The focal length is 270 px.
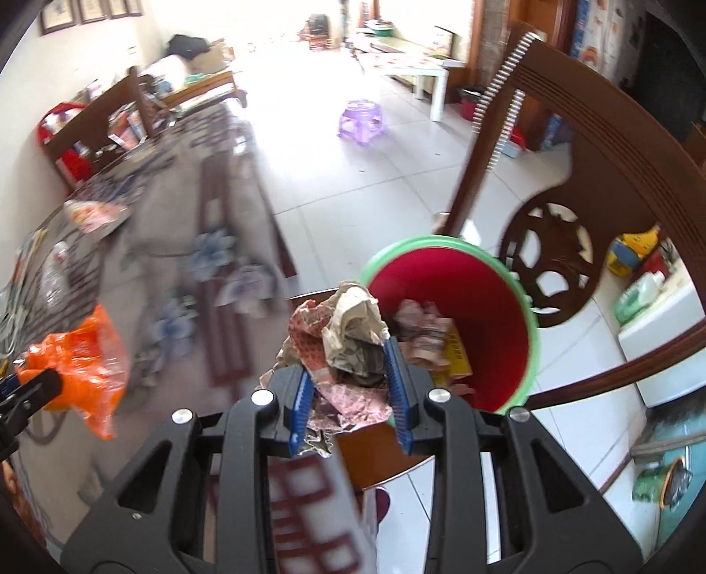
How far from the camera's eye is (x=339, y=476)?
167 mm

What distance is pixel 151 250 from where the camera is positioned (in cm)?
27.3

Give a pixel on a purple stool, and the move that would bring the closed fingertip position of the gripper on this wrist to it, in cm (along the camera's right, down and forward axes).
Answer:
(361, 116), offset (6.4, -103.2, 135.0)

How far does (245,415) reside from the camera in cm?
6.5

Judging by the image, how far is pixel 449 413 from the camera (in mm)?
67

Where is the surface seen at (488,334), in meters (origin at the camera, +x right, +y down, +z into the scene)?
(0.214, 0.090, 0.378)

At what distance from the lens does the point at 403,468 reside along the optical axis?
40.0cm

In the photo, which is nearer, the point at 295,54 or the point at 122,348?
the point at 122,348

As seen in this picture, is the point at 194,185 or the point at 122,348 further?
the point at 194,185

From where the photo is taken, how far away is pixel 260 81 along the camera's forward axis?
2.582m

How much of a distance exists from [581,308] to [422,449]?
310mm

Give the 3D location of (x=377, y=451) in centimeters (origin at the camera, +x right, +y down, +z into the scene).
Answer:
(4.8, 31.6, 41.9)

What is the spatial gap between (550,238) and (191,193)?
18.92 inches

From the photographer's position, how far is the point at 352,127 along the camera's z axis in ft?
5.197

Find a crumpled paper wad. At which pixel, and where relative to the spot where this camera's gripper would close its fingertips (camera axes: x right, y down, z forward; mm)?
(344, 335), offset (-4, -14, -27)

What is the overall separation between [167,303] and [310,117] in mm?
2073

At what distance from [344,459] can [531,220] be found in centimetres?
49.1

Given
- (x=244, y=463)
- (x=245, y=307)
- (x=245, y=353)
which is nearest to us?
(x=244, y=463)

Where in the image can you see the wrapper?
(83, 366)

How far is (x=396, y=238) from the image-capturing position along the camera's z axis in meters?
1.187
